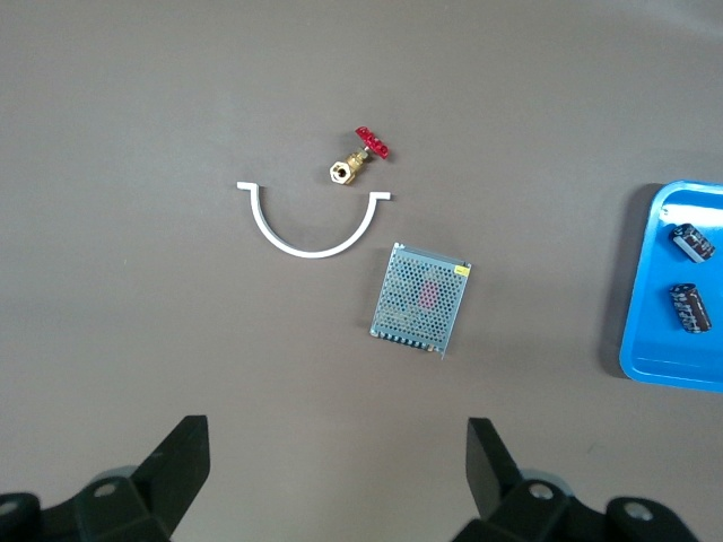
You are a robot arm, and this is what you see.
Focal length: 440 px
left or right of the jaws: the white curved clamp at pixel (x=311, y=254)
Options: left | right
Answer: left
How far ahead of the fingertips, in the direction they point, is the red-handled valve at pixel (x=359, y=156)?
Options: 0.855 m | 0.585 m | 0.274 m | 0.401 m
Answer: 0.401 m
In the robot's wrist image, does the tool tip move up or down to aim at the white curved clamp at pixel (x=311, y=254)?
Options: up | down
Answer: up
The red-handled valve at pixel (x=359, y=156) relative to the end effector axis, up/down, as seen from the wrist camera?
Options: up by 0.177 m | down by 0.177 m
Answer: up by 0.177 m
